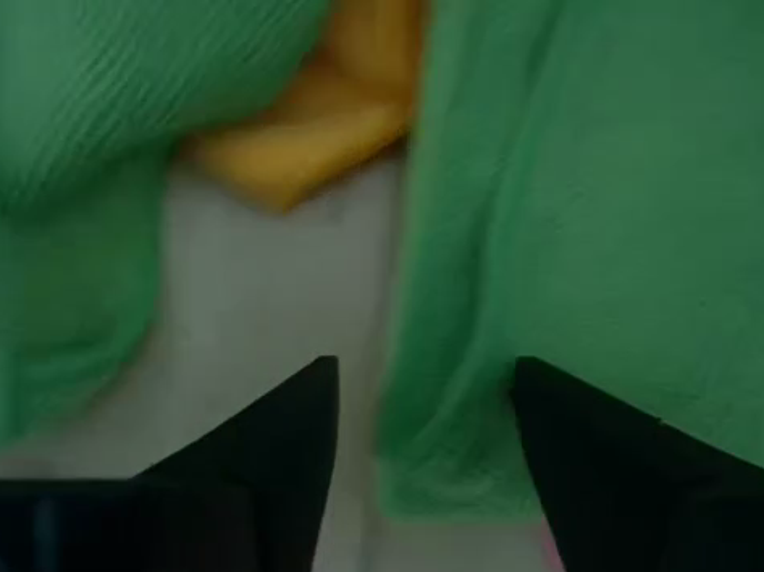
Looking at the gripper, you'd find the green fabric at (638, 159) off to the right in this shot.
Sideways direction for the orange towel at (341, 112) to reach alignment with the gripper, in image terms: right.
